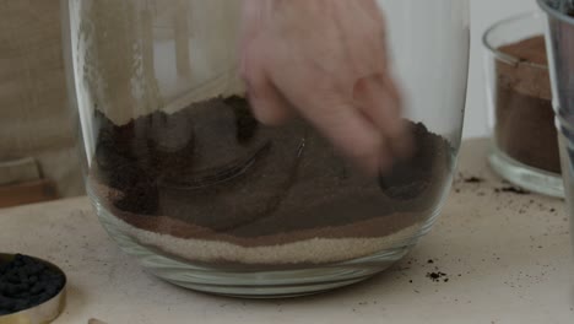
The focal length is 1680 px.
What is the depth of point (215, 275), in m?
0.935
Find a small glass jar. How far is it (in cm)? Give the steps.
Pixel: (521, 106)
Opposite edges: (512, 19), (532, 190)
Span in the image = sqrt((532 - 512)^2 + (190 - 19)^2) = 172 px
Actual span: about 12.0 cm
Distance from the camera = focal length * actual span / span in the image = 1680 * 12.0 / 172 = 117.2 cm
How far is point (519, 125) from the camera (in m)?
1.161
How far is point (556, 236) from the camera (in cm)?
105.7
